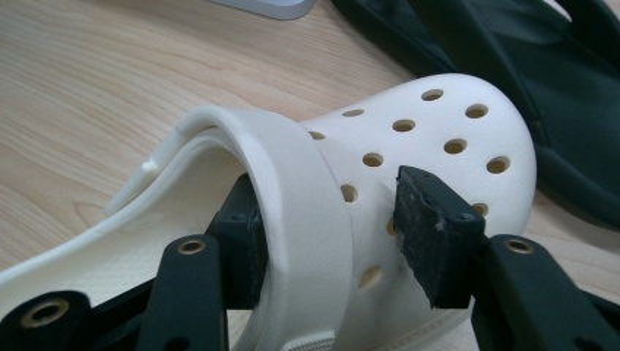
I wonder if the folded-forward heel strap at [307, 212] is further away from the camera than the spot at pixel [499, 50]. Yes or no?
No
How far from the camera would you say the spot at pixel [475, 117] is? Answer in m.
About 0.120 m
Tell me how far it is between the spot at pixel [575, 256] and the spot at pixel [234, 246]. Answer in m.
About 0.182 m
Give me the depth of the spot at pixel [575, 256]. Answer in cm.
About 16.3 cm
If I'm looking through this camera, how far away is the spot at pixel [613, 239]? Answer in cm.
About 16.5 cm
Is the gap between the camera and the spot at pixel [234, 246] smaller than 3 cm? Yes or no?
No
